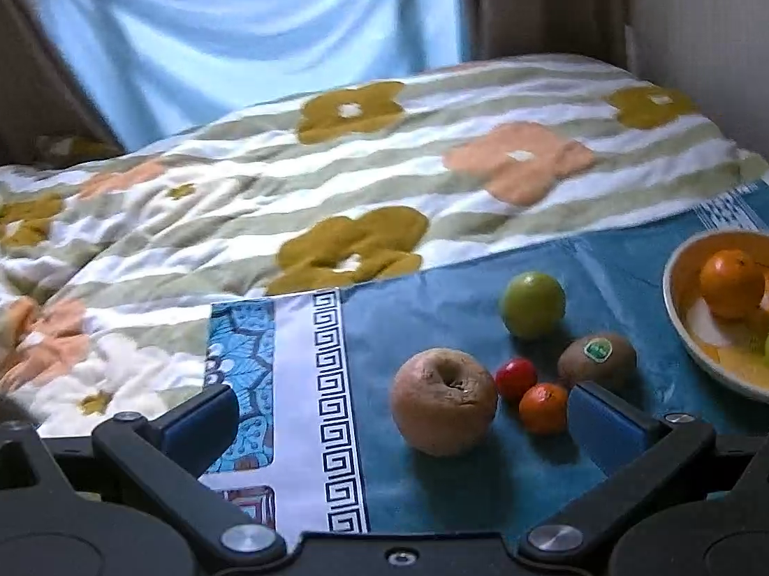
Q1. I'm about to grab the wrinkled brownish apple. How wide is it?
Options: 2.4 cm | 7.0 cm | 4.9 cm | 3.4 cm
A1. 7.0 cm

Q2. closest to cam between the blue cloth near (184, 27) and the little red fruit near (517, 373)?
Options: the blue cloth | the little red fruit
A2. the little red fruit

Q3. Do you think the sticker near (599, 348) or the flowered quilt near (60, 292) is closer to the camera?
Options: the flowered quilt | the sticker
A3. the sticker

